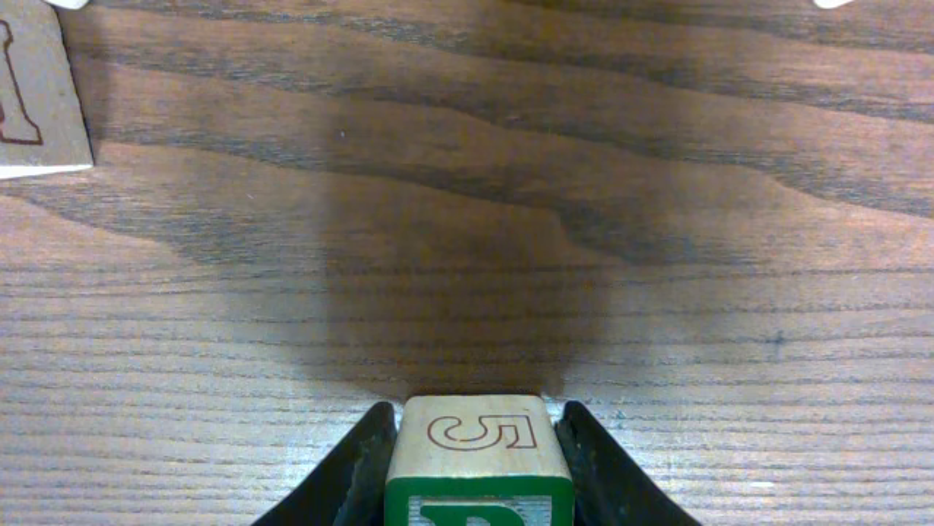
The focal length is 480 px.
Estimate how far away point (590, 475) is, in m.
0.069
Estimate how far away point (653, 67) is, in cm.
9.0
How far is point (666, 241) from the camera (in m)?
0.098
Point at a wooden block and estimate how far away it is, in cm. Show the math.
Location: (477, 468)
Opposite edges: (391, 460), (564, 460)
Size in the image = 564 - 391 = 173 px
Actual size ≈ 2.8 cm
Distance from the camera = focal length * actual size / size in the image = 480 * 2.8 / 173 = 7.8 cm
